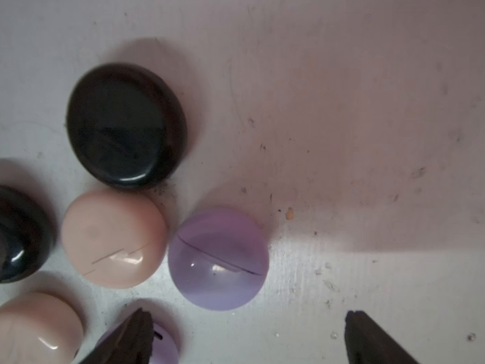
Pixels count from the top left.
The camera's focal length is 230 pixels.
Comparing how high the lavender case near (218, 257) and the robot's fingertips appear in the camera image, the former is higher.
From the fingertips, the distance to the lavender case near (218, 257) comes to 3.0 centimeters.
